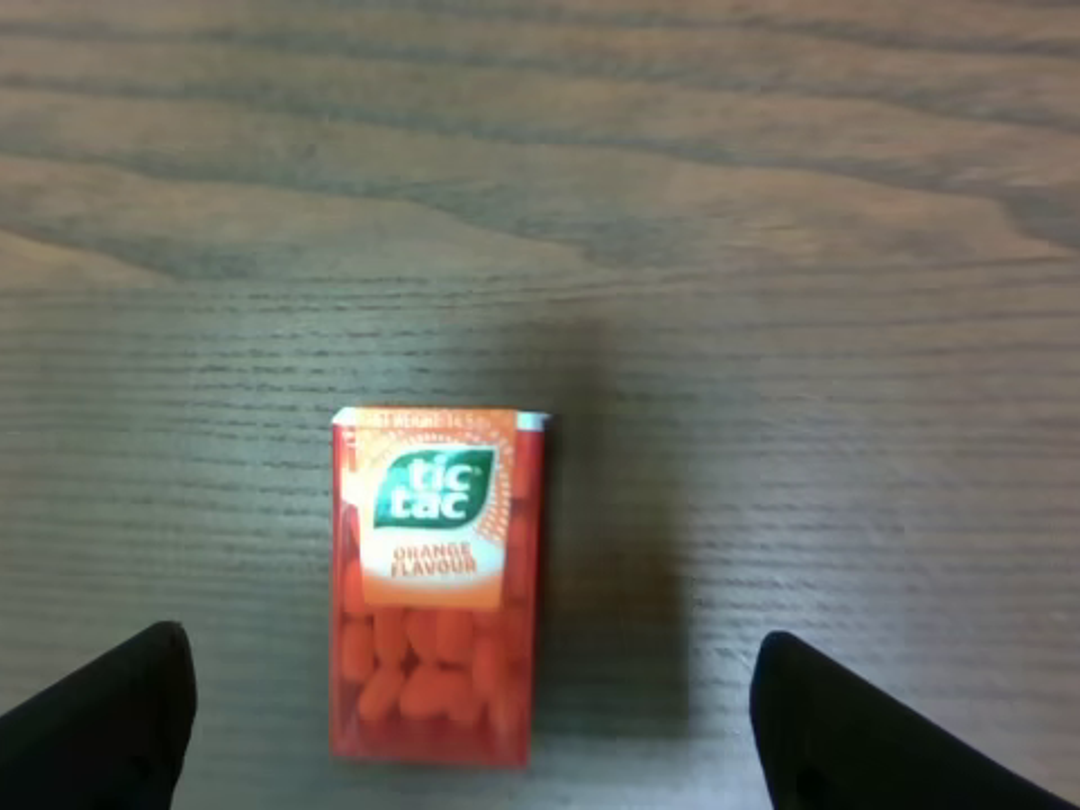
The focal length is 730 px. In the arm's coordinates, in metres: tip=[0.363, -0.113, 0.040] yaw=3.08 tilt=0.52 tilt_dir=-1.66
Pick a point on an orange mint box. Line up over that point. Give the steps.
Orange mint box: pixel (435, 464)
Going straight down, the gripper lands at: (466, 620)
Error right in the image ≈ -0.006 m
Error up in the image ≈ 0.028 m
Image right, in the arm's axes = (cos(yaw), sin(yaw)) = (cos(3.08), sin(3.08)) = (-0.998, 0.062)
Image up, in the arm's axes = (-sin(yaw), cos(yaw)) = (-0.062, -0.998)
Move = error right × image right + error up × image up = -0.006 × (-0.998, 0.062) + 0.028 × (-0.062, -0.998) = (0.004, -0.028) m
Target = tip + move = (0.363, -0.113) + (0.004, -0.028) = (0.367, -0.141) m
Length of the move = √(0.004² + (-0.028)²) = 0.028 m
Lined up before the move (within 0.02 m)? 0.028 ≥ 0.02, so no
